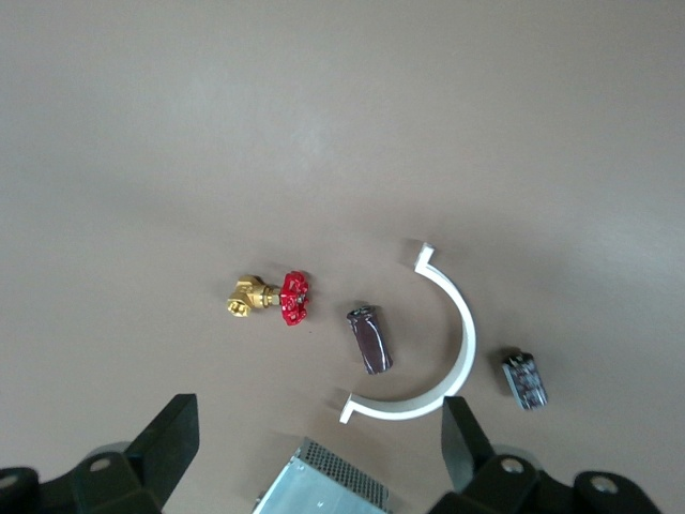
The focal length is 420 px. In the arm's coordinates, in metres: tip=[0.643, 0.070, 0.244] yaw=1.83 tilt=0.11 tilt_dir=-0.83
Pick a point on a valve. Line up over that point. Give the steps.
Valve: pixel (282, 299)
Spot straight below the gripper: (361, 287)
Offset right in the image ≈ -0.070 m
Offset up in the image ≈ -0.001 m
Image right, in the arm's axes = (cos(yaw), sin(yaw)) = (cos(1.83), sin(1.83)) = (-0.256, 0.967)
Image up, in the arm's axes = (-sin(yaw), cos(yaw)) = (-0.967, -0.256)
Move = offset right * image right + offset up * image up = -0.070 * (-0.256, 0.967) + (-0.001) * (-0.967, -0.256) = (0.019, -0.067) m
Goal = tip + move = (0.643, 0.070) + (0.019, -0.067) = (0.662, 0.003) m
Length of the move = sqrt(0.019^2 + (-0.067)^2) = 0.070 m
Lined up to begin with (within 0.02 m)? 0.070 >= 0.02, so no
